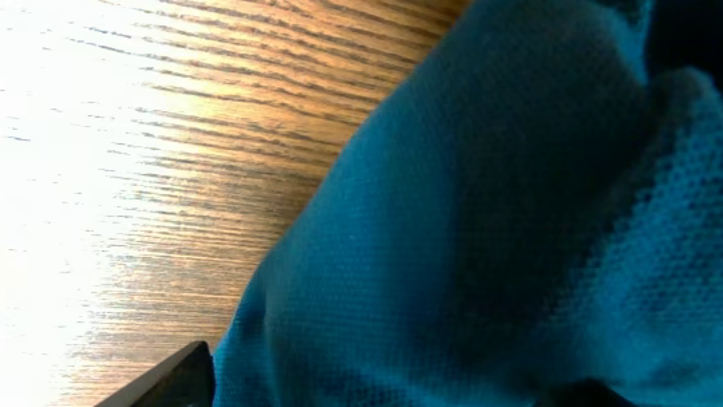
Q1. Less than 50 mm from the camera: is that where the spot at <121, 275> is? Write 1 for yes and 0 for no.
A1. 0

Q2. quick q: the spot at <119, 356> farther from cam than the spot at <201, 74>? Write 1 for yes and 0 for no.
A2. 1

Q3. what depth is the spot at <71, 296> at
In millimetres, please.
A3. I'd estimate 121 mm.

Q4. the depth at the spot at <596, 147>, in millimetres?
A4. It's roughly 64 mm from the lens.

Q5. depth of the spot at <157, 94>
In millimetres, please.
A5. The depth is 91 mm.

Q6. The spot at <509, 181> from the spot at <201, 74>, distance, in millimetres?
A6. Somewhere around 65 mm.

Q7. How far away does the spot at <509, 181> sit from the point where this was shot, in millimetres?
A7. Estimated at 68 mm.

